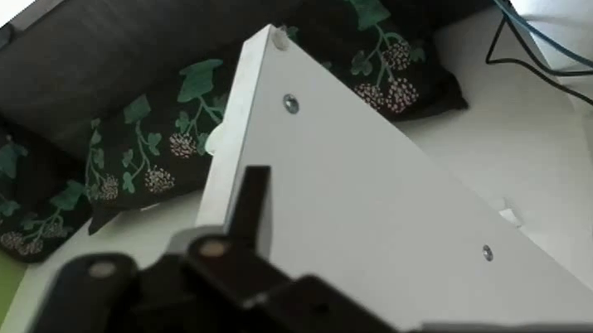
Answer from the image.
Answer this for the image: point (104, 52) closer to the camera than point (412, 325)? (Y/N) -> N
Measure point (104, 52) to point (128, 90), straight line. -> 13.3 cm
Range to point (128, 90)? -> 164.2 cm
Given point (279, 54) and point (469, 238), return the one farther from the camera. -> point (469, 238)
60 cm: is point (434, 260) farther than that from the camera? (Y/N) -> N
At what distance from the camera does point (478, 323) appear? -> 31.4 cm
